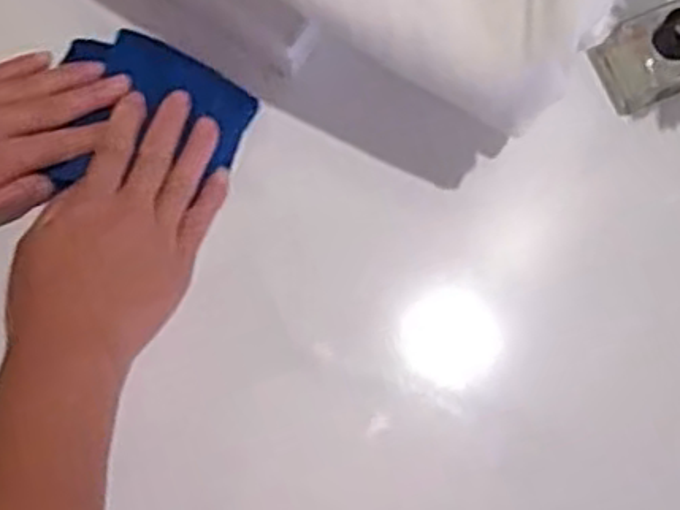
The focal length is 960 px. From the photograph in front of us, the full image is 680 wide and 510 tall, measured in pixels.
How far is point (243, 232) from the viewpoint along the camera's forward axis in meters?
0.534

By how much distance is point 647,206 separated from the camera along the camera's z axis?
0.546 meters

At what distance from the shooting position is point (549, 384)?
20.86 inches

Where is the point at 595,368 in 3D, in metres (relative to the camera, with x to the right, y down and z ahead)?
(0.138, 0.061, 0.532)

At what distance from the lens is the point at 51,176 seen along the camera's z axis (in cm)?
50.1

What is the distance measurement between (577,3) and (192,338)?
0.870 feet

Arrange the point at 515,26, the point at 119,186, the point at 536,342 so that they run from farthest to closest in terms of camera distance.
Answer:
the point at 536,342 > the point at 119,186 > the point at 515,26

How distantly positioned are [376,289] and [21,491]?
0.228 m

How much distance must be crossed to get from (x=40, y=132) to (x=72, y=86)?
3.4 cm

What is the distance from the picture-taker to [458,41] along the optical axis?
423 mm

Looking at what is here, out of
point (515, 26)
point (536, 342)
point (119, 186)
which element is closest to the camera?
point (515, 26)

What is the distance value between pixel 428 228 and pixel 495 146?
0.060m

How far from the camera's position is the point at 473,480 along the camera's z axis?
51.3 centimetres

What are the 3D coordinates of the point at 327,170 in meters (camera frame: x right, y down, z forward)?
(-0.007, -0.048, 0.537)

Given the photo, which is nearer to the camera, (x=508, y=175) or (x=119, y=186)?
(x=119, y=186)

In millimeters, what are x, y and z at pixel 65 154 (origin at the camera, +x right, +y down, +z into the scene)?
(-145, -53, 498)

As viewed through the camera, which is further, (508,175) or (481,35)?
(508,175)

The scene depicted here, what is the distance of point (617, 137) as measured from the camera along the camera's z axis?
0.547 meters

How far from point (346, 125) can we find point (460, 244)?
9.3 cm

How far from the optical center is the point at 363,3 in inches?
16.48

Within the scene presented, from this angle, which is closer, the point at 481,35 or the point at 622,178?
the point at 481,35

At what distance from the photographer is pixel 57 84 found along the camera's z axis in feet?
1.677

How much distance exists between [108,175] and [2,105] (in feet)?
0.232
